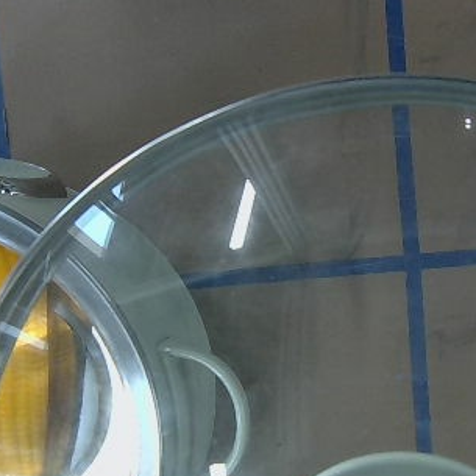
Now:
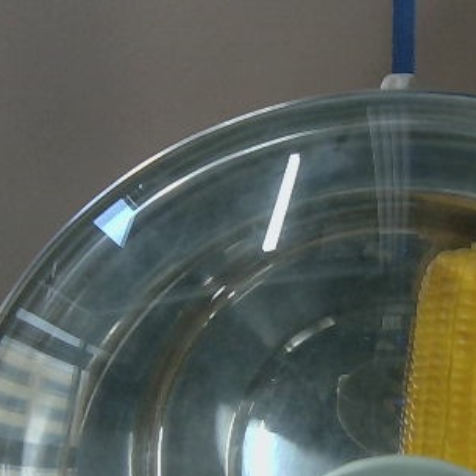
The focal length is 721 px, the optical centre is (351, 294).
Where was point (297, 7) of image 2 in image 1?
out of view
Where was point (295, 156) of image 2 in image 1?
out of view
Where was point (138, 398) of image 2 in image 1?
out of view
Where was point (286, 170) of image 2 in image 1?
out of view
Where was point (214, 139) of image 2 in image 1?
out of view
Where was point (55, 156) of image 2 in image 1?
out of view
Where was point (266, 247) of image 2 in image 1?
out of view
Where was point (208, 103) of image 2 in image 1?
out of view
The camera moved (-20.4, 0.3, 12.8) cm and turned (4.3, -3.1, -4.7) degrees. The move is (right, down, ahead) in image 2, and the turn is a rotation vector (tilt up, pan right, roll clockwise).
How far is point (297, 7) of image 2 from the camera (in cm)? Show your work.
In image 1: out of view, so can't triangulate
Depth by eye: about 32.5 cm
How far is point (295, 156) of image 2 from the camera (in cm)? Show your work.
In image 1: out of view, so can't triangulate
Depth by eye: about 19.8 cm
